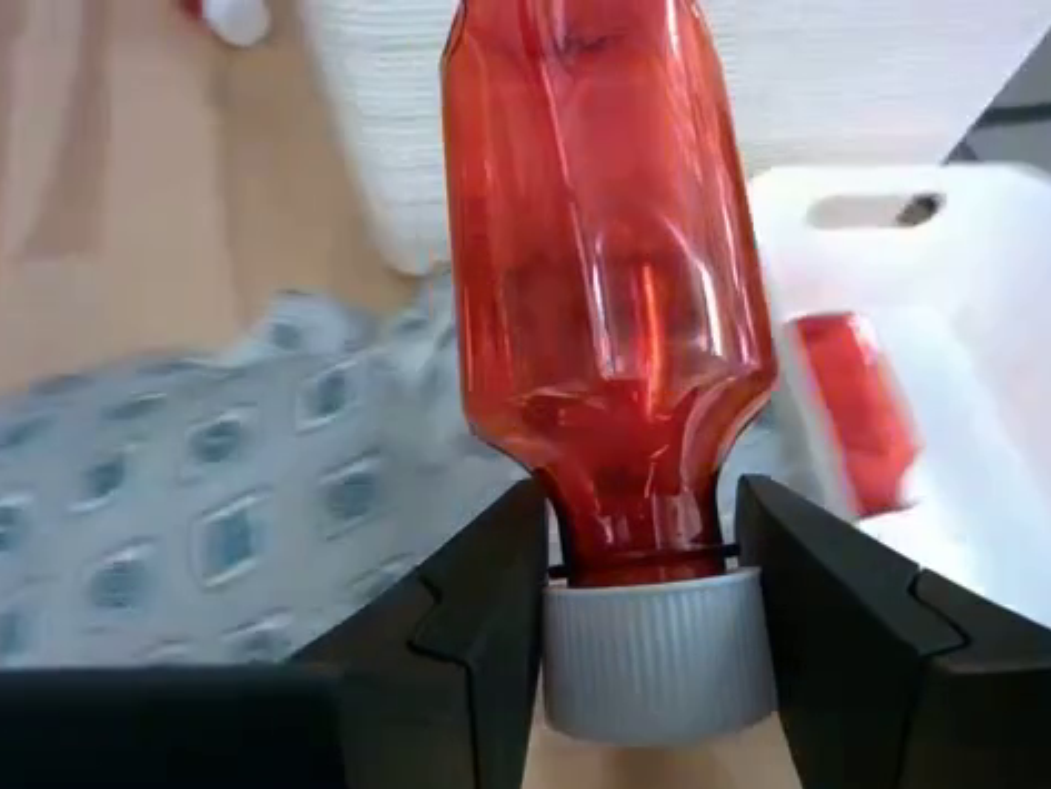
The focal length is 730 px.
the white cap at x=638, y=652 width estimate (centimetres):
1.8
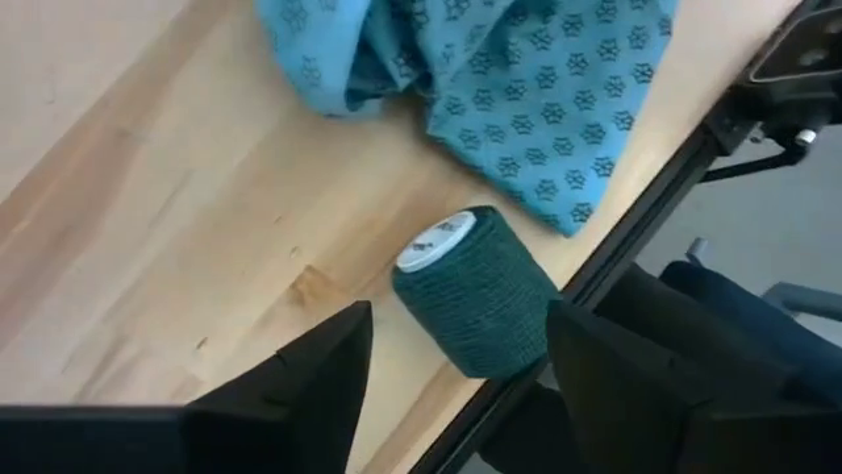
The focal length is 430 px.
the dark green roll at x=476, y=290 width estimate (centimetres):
6.2
